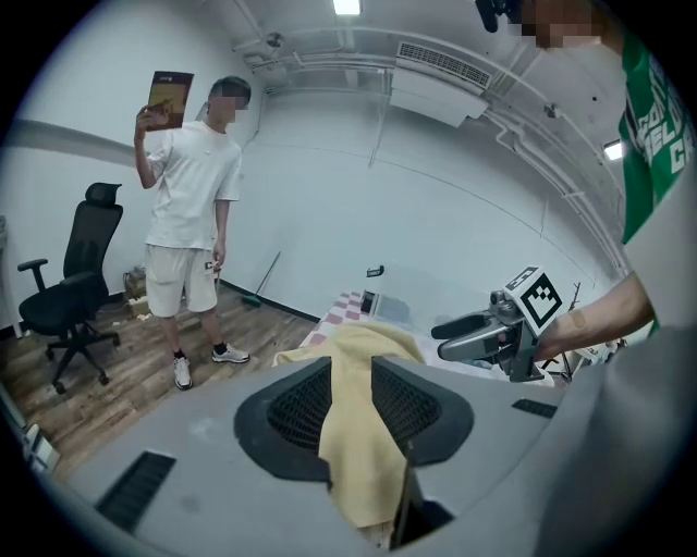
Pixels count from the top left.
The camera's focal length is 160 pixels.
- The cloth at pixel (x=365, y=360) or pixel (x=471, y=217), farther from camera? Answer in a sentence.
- Between the cloth at pixel (x=365, y=360) and pixel (x=471, y=217), the one lying at greater depth is pixel (x=471, y=217).
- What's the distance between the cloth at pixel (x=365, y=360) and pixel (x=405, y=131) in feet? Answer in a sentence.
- Going straight from the cloth at pixel (x=365, y=360) to pixel (x=405, y=131) covers 7.9 ft.
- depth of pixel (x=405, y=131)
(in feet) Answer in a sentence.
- The depth of pixel (x=405, y=131) is 5.1 ft.
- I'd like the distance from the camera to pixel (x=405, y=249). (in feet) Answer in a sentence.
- The estimated depth of pixel (x=405, y=249) from the camera is 5.9 ft.
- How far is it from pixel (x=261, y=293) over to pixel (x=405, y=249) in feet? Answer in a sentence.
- The distance separating pixel (x=261, y=293) and pixel (x=405, y=249) is roughly 6.2 ft.
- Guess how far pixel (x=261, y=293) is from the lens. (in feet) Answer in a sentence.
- From where the picture was taken, pixel (x=261, y=293) is about 6.6 ft away.
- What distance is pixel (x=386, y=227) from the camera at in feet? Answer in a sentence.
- From the viewpoint of this photo, pixel (x=386, y=227) is 5.8 ft away.
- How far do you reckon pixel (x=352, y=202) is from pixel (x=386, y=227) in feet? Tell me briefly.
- Straight-line distance, pixel (x=352, y=202) to pixel (x=386, y=227): 1.6 ft.
